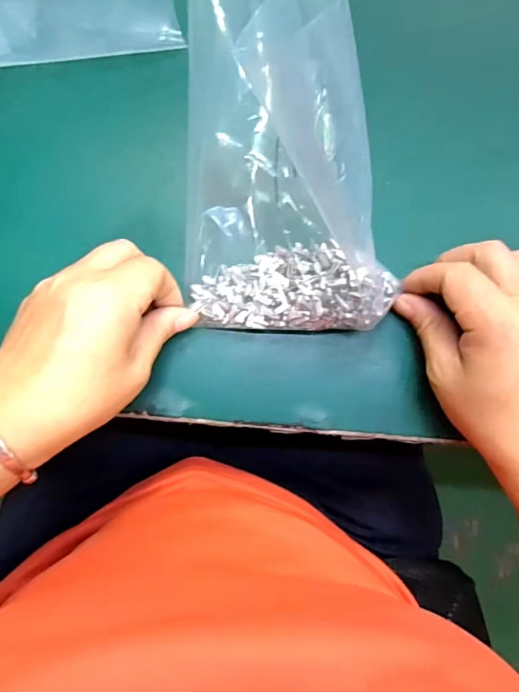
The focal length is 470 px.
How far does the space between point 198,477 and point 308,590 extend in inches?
4.71

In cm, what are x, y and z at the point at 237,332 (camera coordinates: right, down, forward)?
(-1.3, -0.8, 28.2)

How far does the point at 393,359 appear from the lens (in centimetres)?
28.7

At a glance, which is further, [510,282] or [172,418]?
[172,418]

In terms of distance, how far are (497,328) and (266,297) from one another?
0.119 meters

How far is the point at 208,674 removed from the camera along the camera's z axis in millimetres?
168

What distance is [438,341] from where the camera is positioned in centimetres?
26.4

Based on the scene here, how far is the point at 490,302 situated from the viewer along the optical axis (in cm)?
23.3

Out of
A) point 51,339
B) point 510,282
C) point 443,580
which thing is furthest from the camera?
point 443,580

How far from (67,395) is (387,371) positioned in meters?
0.182

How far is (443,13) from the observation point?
1.273 feet

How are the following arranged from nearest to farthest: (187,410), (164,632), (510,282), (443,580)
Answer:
(164,632), (510,282), (187,410), (443,580)

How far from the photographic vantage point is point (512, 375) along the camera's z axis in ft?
0.747

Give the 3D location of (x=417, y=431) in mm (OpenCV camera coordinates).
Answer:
(94, 50, 286)

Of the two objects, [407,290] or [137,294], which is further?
[407,290]

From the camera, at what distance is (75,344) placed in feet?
0.658

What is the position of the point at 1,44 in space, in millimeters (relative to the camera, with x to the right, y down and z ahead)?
(-163, -191, 281)

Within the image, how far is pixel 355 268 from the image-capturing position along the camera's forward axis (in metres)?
0.266

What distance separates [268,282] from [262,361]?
0.048m

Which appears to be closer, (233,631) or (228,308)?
(233,631)

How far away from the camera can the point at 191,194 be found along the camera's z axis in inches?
9.41

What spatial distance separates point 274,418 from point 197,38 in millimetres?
202

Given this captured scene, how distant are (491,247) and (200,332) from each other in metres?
0.168
